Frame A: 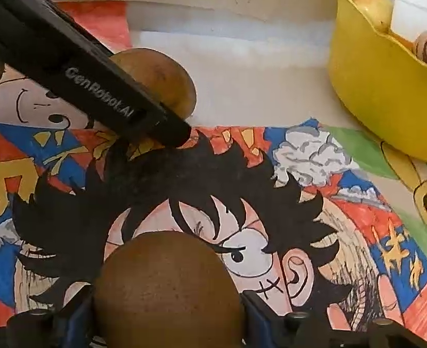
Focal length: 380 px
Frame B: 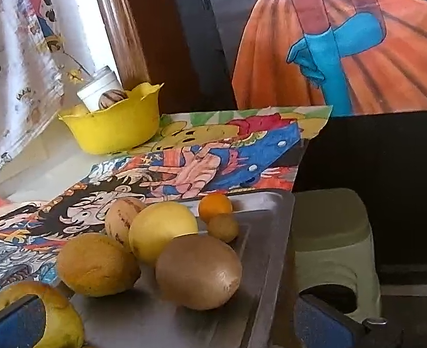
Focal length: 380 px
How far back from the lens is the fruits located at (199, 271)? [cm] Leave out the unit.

24.5

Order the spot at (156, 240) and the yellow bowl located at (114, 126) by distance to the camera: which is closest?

spot at (156, 240)

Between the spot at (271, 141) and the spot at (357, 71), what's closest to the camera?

spot at (271, 141)

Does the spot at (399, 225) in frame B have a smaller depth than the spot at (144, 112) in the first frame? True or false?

false

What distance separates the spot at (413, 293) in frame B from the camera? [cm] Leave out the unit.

101.1

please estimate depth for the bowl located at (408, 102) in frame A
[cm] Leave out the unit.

27.2

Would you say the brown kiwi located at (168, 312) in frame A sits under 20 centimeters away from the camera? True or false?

true

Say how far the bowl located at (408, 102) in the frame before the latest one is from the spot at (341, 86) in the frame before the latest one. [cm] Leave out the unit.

7.3

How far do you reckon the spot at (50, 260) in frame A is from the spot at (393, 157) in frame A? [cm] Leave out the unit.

28.6

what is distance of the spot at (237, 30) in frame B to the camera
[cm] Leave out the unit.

93.3

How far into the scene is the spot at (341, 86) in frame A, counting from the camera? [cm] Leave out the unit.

33.1

